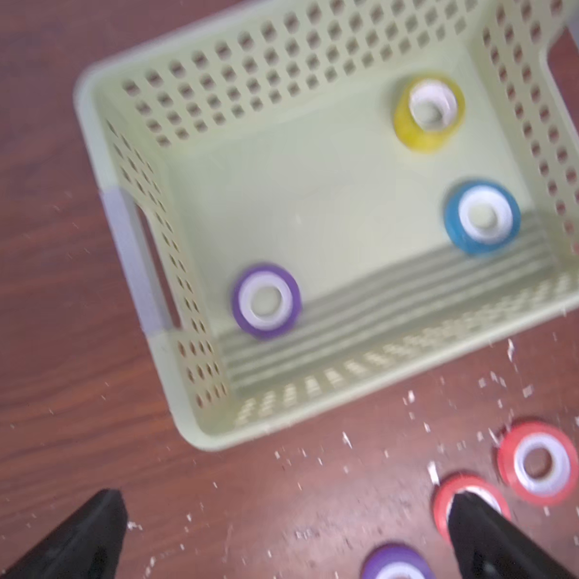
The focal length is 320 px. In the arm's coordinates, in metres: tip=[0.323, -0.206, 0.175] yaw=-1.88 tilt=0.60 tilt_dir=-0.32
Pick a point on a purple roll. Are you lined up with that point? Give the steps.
Purple roll: pixel (265, 300)
Spot straight below the gripper: (288, 431)
Offset right in the picture ≈ -0.017 m
Offset up in the picture ≈ 0.075 m
Picture right, in the arm's axes = (cos(yaw), sin(yaw)) = (cos(-1.88), sin(-1.88)) = (-0.304, -0.953)
Picture up, in the arm's axes = (-sin(yaw), cos(yaw)) = (0.953, -0.304)
Move = offset right × picture right + offset up × picture up = -0.017 × (-0.304, -0.953) + 0.075 × (0.953, -0.304) = (0.077, -0.007) m
Goal = tip + move = (0.323, -0.206) + (0.077, -0.007) = (0.400, -0.213) m
Distance to move = √(0.077² + (-0.007)²) = 0.077 m
Lined up (within 0.02 m)? 0.077 ≥ 0.02, so no
